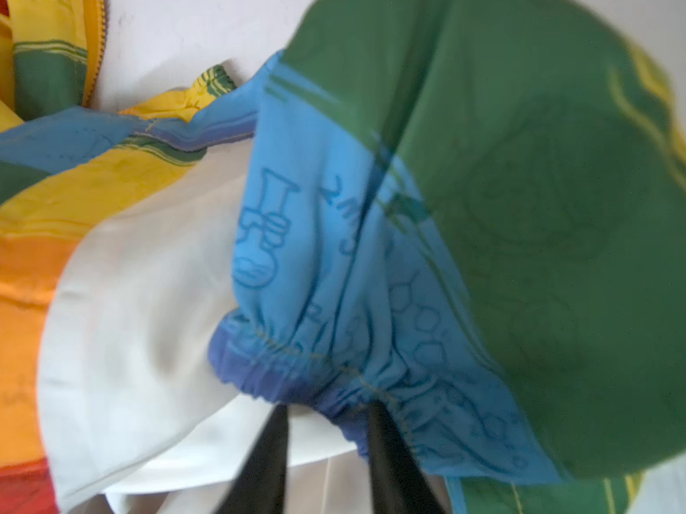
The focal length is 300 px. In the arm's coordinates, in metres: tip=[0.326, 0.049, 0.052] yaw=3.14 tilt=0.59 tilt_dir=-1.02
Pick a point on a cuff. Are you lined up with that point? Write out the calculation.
Cuff: pixel (288, 373)
Spot straight below the gripper: (330, 411)
Offset right in the image ≈ -0.011 m
Offset up in the image ≈ 0.013 m
Image right, in the arm's axes = (cos(yaw), sin(yaw)) = (cos(3.14), sin(3.14)) = (-1.000, 0.002)
Image up, in the arm's axes = (-sin(yaw), cos(yaw)) = (-0.002, -1.000)
Move = offset right · image right + offset up · image up = -0.011 · (-1.000, 0.002) + 0.013 · (-0.002, -1.000) = (0.011, -0.013) m
Target = tip + move = (0.326, 0.049) + (0.011, -0.013) = (0.337, 0.036) m
Length of the move = √(0.011² + (-0.013)²) = 0.017 m
Lined up (within 0.02 m)? 0.017 < 0.02, so yes
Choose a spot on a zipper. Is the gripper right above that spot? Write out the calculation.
Zipper: pixel (93, 49)
Spot straight below the gripper: (330, 411)
Offset right in the image ≈ -0.159 m
Offset up in the image ≈ 0.167 m
Image right, in the arm's axes = (cos(yaw), sin(yaw)) = (cos(3.14), sin(3.14)) = (-1.000, 0.002)
Image up, in the arm's axes = (-sin(yaw), cos(yaw)) = (-0.002, -1.000)
Move = offset right · image right + offset up · image up = -0.159 · (-1.000, 0.002) + 0.167 · (-0.002, -1.000) = (0.159, -0.167) m
Target = tip + move = (0.326, 0.049) + (0.159, -0.167) = (0.485, -0.118) m
Length of the move = √(0.159² + (-0.167)²) = 0.231 m
Lined up (within 0.02 m)? 0.231 ≥ 0.02, so no
